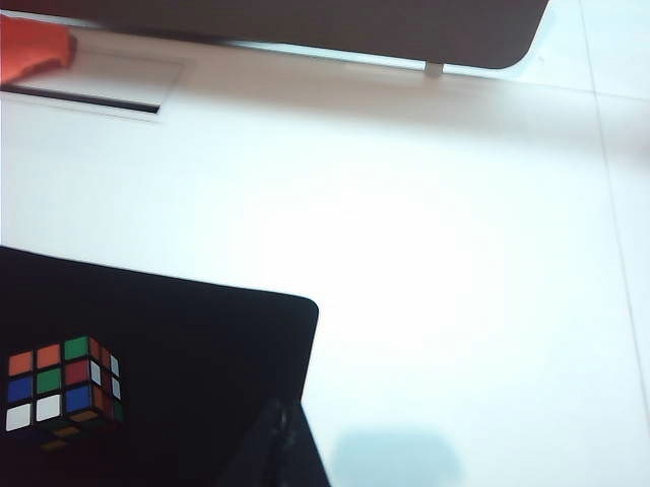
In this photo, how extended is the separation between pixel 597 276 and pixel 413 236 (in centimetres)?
17.4

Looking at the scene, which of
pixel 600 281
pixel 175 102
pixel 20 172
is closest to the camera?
pixel 600 281

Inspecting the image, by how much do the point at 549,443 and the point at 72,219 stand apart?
1.578 ft

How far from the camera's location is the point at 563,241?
1.509 feet

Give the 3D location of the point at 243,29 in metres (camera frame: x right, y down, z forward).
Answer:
(-0.111, -0.270, 0.589)

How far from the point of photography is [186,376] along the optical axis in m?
0.38

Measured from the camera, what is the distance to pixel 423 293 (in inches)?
16.83

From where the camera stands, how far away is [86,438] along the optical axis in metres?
0.36

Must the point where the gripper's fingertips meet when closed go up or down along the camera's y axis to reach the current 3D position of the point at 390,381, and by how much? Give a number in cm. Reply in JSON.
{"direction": "down", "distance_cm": 7.9}

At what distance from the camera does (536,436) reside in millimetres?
360

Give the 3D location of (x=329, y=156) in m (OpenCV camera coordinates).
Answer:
(-0.001, -0.097, 0.522)

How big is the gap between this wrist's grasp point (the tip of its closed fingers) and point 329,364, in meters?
0.30

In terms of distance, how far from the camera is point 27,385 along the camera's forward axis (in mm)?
321

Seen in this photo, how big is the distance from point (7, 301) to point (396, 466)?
0.37 meters

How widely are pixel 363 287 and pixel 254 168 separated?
0.19m

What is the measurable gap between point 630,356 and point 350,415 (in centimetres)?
24.4

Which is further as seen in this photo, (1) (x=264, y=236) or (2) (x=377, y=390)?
(1) (x=264, y=236)

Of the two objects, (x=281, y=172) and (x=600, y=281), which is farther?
(x=281, y=172)

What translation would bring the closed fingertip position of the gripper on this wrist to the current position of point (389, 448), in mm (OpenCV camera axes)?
(54, 121, 259)

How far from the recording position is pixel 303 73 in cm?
60.2

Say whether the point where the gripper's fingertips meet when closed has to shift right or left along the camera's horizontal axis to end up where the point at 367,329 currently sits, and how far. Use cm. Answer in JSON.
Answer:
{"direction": "right", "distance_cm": 4.1}

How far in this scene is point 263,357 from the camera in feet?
1.28

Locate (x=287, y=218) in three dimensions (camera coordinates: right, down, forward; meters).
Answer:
(-0.044, -0.024, 0.474)

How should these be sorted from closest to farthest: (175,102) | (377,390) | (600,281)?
(377,390), (600,281), (175,102)

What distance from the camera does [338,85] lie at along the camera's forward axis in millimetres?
588

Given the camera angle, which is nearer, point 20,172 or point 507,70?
point 20,172

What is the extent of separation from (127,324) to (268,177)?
206mm
